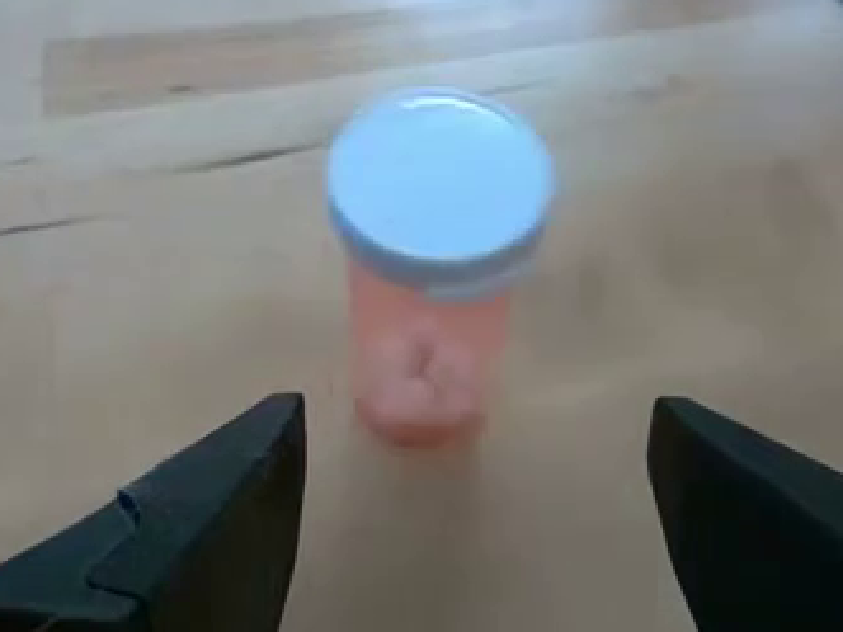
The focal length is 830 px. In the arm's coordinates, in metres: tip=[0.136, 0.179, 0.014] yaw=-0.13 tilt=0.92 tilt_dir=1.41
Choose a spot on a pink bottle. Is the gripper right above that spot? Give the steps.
Pink bottle: pixel (427, 288)
Going straight down, the gripper lands at: (475, 507)
Offset right in the image ≈ -0.010 m
Offset up in the image ≈ 0.008 m
Image right, in the arm's axes = (cos(yaw), sin(yaw)) = (cos(-0.13), sin(-0.13)) = (0.992, -0.130)
Image up, in the arm's axes = (-sin(yaw), cos(yaw)) = (0.130, 0.992)
Move = offset right × image right + offset up × image up = -0.010 × (0.992, -0.130) + 0.008 × (0.130, 0.992) = (-0.009, 0.009) m
New position = tip + move = (0.136, 0.179) + (-0.009, 0.009) = (0.127, 0.188) m
Length of the move = √((-0.009)² + 0.009²) = 0.013 m
Lined up (within 0.02 m)? 0.013 < 0.02, so yes
